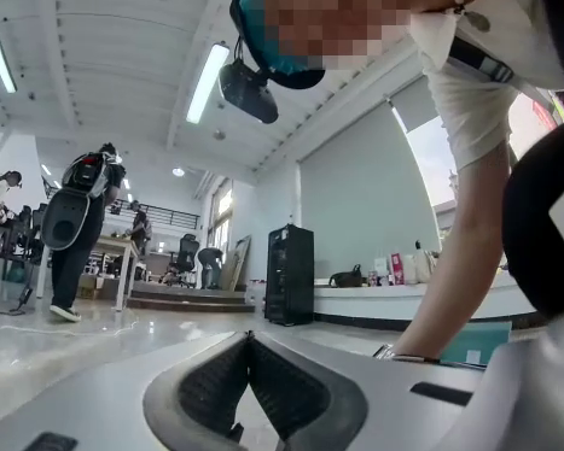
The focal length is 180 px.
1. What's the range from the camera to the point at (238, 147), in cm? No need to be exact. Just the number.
358
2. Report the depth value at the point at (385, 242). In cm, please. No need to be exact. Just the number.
203
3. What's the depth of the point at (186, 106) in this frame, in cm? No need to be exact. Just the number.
232
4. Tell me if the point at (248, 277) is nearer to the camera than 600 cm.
yes
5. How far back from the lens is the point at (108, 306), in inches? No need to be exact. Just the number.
54
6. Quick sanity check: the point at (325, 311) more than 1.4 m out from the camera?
yes
